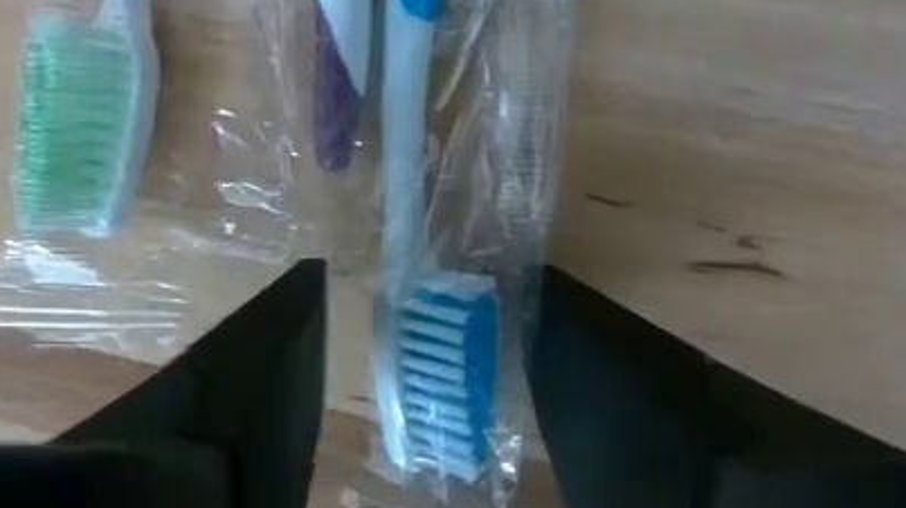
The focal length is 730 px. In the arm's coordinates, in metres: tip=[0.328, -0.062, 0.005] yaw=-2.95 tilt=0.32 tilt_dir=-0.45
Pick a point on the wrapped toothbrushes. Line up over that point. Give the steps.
Wrapped toothbrushes: pixel (419, 77)
Spot straight below the gripper: (445, 299)
Gap right in the picture ≈ -0.003 m
Gap up in the picture ≈ 0.034 m
Picture right, in the arm's axes = (cos(yaw), sin(yaw)) = (cos(-2.95), sin(-2.95)) = (-0.982, -0.190)
Picture up, in the arm's axes = (-sin(yaw), cos(yaw)) = (0.190, -0.982)
Move = gap right · picture right + gap up · picture up = -0.003 · (-0.982, -0.190) + 0.034 · (0.190, -0.982) = (0.009, -0.033) m
Goal = tip + move = (0.328, -0.062) + (0.009, -0.033) = (0.337, -0.095) m
Distance to move = √(0.009² + (-0.033)²) = 0.034 m
Already lined up (within 0.02 m)? 0.034 ≥ 0.02, so no
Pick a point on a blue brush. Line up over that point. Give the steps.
Blue brush: pixel (439, 381)
Spot straight below the gripper: (445, 299)
Gap right in the picture ≈ 0.002 m
Gap up in the picture ≈ -0.005 m
Picture right, in the arm's axes = (cos(yaw), sin(yaw)) = (cos(-2.95), sin(-2.95)) = (-0.982, -0.190)
Picture up, in the arm's axes = (-sin(yaw), cos(yaw)) = (0.190, -0.982)
Move = gap right · picture right + gap up · picture up = 0.002 · (-0.982, -0.190) + (-0.005) · (0.190, -0.982) = (-0.003, 0.005) m
Goal = tip + move = (0.328, -0.062) + (-0.003, 0.005) = (0.325, -0.057) m
Distance to move = √((-0.003)² + 0.005²) = 0.006 m
Already lined up (within 0.02 m)? 0.006 < 0.02, so yes
